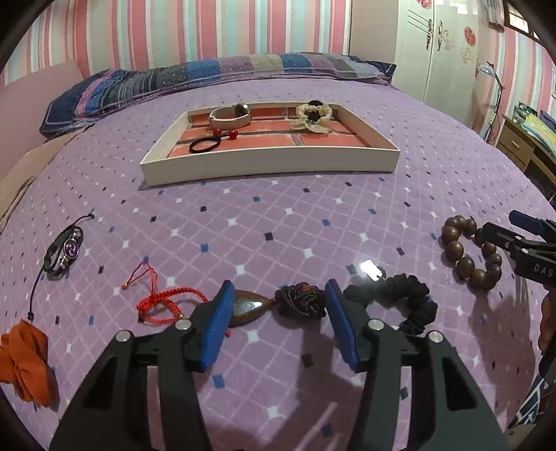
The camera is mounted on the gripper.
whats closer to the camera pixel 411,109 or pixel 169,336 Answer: Pixel 169,336
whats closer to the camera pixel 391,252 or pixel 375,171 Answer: Pixel 391,252
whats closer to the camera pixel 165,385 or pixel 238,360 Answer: Pixel 165,385
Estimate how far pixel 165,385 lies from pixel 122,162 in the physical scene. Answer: 38.5cm
